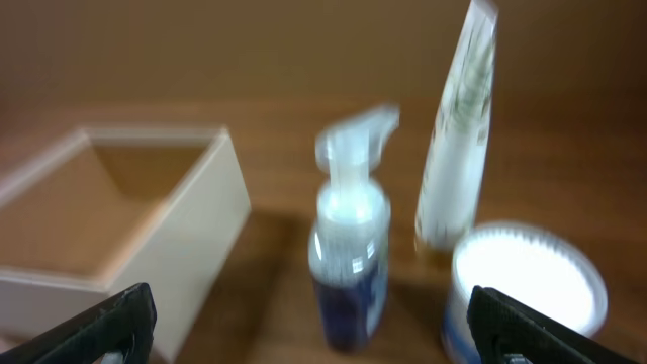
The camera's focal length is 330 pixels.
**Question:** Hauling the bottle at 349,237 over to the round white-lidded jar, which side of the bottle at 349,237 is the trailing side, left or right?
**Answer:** left

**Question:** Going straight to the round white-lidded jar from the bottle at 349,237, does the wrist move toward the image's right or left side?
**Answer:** right

